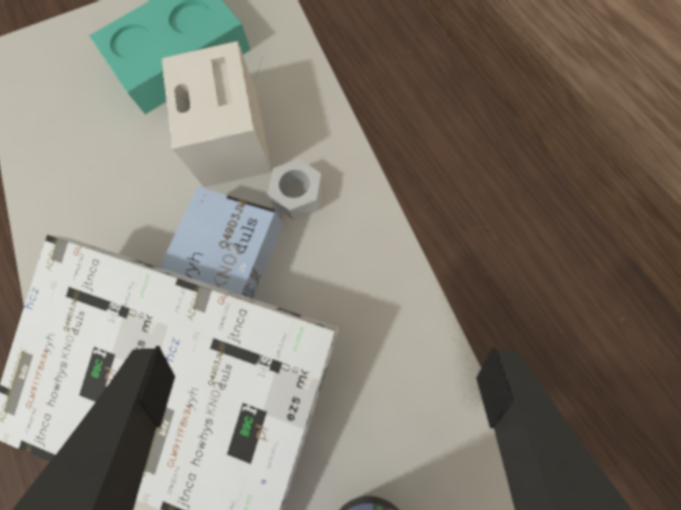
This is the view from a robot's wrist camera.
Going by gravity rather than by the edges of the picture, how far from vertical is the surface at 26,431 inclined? 76 deg
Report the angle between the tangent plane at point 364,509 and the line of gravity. 0 deg
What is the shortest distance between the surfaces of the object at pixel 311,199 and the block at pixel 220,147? 0.8 centimeters
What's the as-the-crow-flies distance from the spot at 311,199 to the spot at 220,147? 6.3 centimeters
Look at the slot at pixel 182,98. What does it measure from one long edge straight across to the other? 0.9 centimeters
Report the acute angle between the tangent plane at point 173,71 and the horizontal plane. 0 deg
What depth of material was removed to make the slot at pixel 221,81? 0.5 centimeters
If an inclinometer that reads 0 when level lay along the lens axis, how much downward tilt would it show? 73 deg
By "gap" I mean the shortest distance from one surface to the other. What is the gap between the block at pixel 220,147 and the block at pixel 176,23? 1.9 centimeters
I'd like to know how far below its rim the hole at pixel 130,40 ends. 0.3 centimeters
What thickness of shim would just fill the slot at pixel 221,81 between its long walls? 0.9 centimeters
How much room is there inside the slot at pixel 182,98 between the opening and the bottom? 1.5 centimeters
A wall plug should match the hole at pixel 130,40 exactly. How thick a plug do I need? 3.0 centimeters
